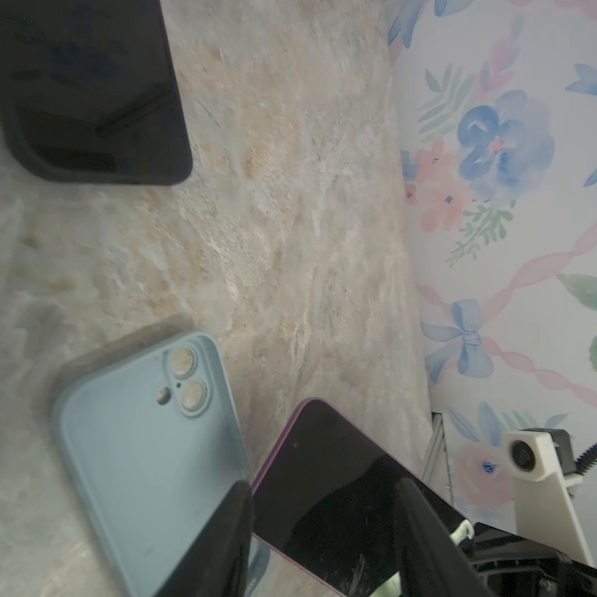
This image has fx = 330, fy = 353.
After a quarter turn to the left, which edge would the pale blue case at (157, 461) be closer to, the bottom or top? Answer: bottom
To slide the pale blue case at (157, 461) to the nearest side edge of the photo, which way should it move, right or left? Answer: left
